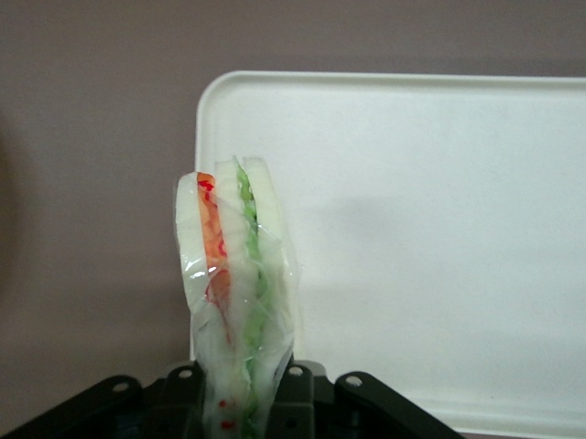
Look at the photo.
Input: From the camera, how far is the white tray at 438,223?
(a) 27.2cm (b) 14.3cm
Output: a
